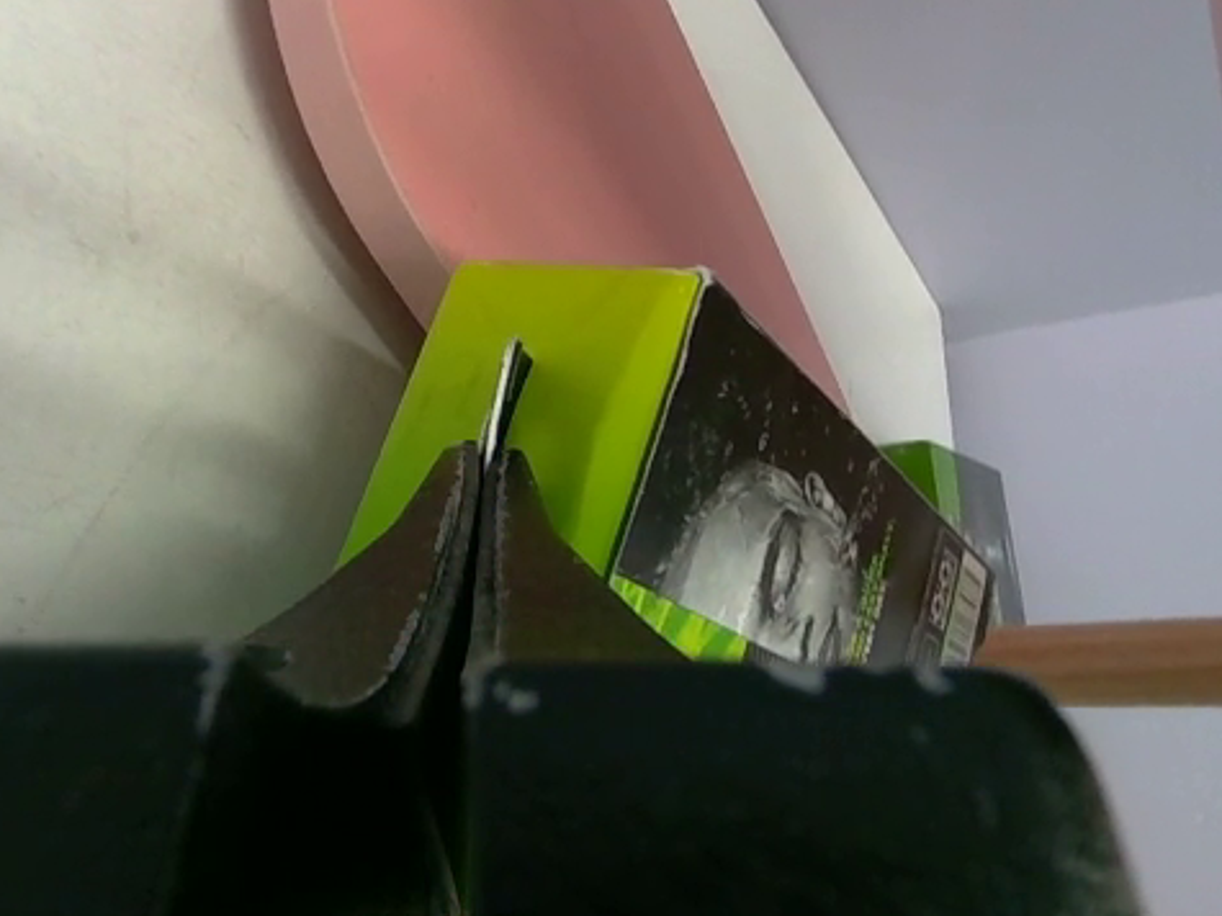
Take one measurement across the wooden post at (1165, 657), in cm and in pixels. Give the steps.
Physical size: about 2.8 cm
Opposite edges: (1165, 621), (1165, 703)
Size in pixels = 703 - 621 = 82 px
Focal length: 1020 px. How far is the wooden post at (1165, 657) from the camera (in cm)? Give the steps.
Depth = focal length * physical size / size in pixels = 1020 * 2.8 / 82 = 34.8 cm
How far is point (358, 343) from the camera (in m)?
0.225
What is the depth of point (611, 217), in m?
0.275
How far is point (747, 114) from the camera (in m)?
0.486
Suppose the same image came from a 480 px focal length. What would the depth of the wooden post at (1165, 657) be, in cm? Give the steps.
Depth = focal length * physical size / size in pixels = 480 * 2.8 / 82 = 16.4 cm
